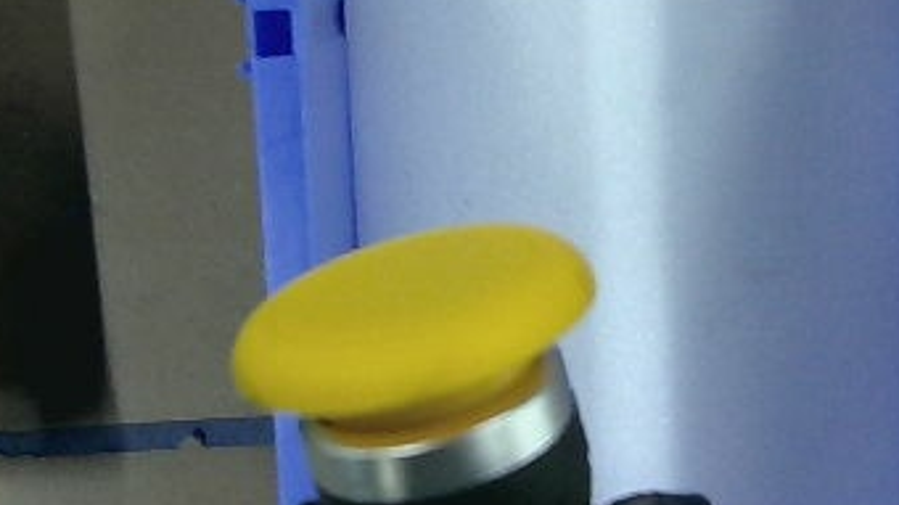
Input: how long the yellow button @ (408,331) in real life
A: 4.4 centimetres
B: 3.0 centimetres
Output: A
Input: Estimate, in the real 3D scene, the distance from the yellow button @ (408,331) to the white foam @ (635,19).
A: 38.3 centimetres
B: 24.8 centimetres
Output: B
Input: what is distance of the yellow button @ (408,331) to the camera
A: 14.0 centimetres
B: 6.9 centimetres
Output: A
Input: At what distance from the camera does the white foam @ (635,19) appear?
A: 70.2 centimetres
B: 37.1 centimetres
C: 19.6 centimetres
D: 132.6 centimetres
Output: B
